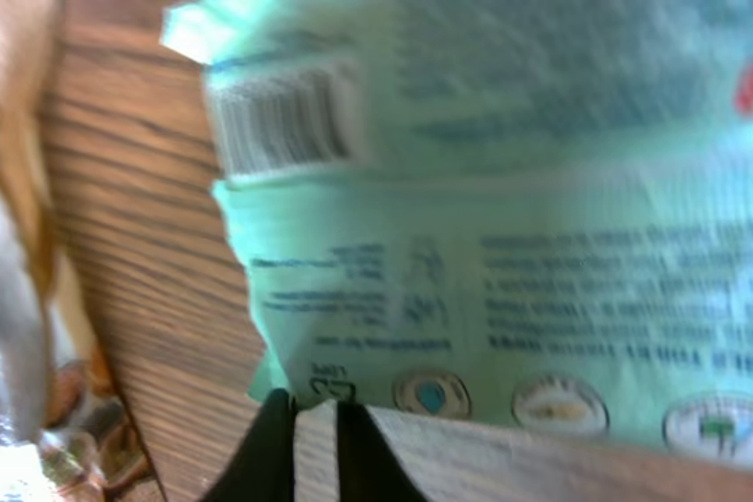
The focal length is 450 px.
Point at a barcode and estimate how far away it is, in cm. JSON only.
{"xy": [285, 116], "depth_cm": 8.5}
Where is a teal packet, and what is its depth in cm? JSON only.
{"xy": [495, 193], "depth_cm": 7.9}
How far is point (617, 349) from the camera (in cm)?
8.0
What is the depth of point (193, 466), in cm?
13.0
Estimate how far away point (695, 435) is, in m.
0.080
